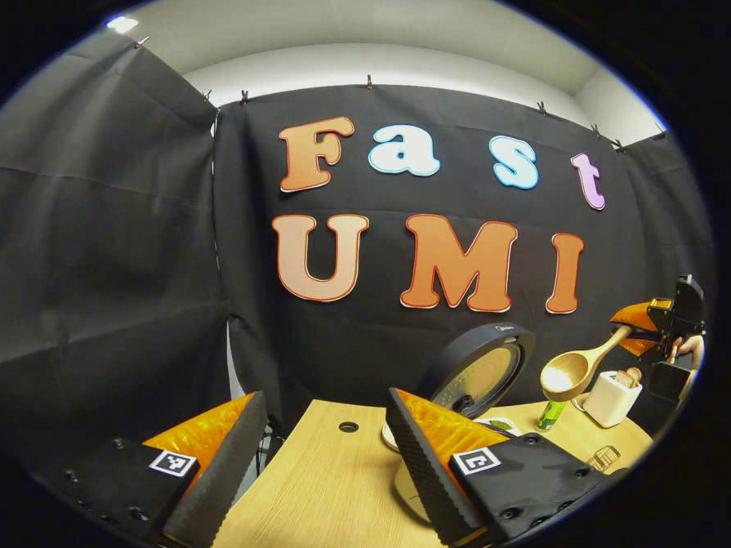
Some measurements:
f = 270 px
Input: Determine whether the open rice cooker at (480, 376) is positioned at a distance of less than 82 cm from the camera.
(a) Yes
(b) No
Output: (a) Yes
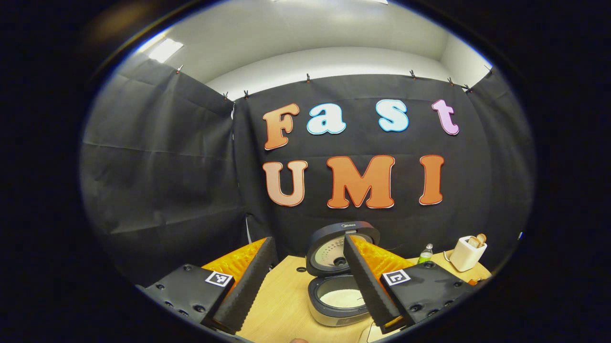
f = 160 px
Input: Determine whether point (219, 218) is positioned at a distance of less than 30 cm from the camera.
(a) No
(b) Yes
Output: (a) No
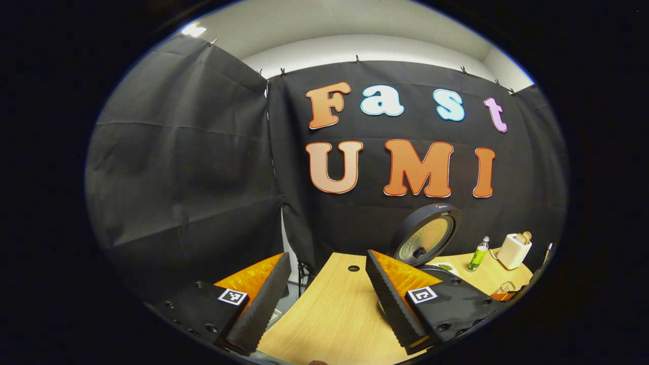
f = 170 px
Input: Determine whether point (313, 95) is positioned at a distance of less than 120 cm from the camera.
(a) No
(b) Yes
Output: (b) Yes
